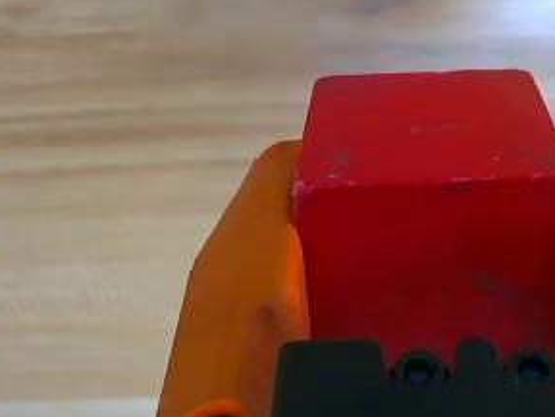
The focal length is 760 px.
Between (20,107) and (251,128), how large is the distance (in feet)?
0.232

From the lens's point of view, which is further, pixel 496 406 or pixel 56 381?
pixel 56 381

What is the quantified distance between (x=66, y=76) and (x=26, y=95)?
15 millimetres

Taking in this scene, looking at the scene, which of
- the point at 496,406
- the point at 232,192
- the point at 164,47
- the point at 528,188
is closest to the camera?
the point at 496,406

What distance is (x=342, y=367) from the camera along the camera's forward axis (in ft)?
0.264

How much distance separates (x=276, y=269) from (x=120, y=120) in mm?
142

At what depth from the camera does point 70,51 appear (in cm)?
22.7

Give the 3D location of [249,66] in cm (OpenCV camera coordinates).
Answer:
(-0.8, -4.1, 22.1)

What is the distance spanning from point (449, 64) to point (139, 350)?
0.151 m

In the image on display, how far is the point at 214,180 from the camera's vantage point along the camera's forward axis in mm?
243

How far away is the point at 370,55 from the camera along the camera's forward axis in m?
0.214

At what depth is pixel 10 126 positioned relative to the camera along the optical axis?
24.3cm

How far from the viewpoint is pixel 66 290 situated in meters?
0.274

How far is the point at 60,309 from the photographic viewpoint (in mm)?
279

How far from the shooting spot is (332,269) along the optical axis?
11.8cm

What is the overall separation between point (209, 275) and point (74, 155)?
0.482ft

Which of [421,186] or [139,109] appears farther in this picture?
[139,109]

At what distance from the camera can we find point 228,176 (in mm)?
241

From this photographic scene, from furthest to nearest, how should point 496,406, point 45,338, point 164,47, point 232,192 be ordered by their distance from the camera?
point 45,338 > point 232,192 > point 164,47 > point 496,406

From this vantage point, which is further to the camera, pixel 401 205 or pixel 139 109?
pixel 139 109

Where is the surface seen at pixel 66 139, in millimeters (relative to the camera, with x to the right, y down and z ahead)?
(-64, -22, 243)

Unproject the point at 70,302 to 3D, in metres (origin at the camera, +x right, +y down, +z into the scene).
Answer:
(-0.070, 0.031, 0.277)
